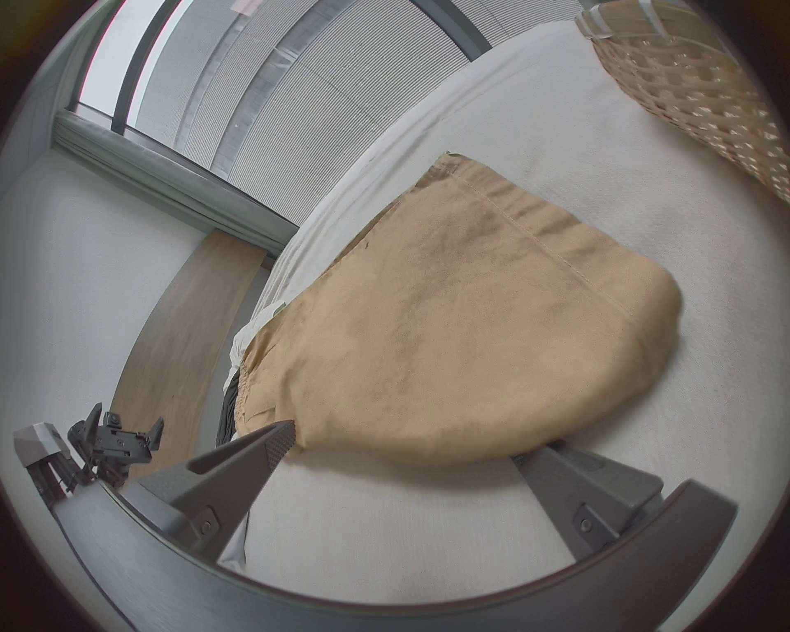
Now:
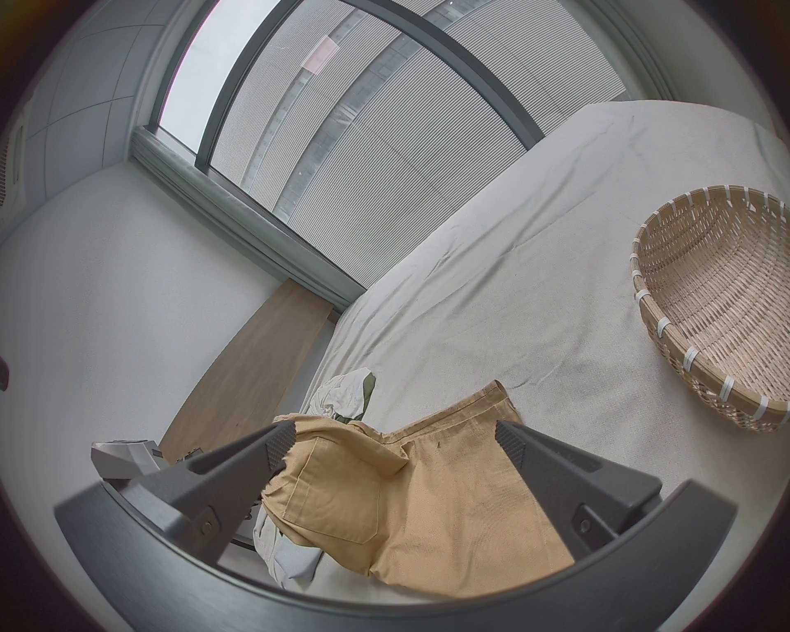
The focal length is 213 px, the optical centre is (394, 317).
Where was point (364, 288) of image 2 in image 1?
[297, 226]
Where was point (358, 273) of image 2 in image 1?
[291, 212]
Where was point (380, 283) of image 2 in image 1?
[313, 213]
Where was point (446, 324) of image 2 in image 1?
[356, 219]
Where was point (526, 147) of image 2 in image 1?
[471, 59]
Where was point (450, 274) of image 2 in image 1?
[370, 173]
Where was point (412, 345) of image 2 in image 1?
[322, 256]
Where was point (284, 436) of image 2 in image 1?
on the gripper
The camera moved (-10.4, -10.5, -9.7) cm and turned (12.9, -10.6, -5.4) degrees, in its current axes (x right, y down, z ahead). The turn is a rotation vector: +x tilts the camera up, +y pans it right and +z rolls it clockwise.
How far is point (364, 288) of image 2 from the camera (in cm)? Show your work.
In image 1: (297, 226)
Lens distortion: too large to triangulate
Depth ≈ 148.5 cm
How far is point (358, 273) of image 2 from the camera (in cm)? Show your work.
In image 1: (291, 212)
Lens distortion: too large to triangulate
Depth ≈ 145.0 cm
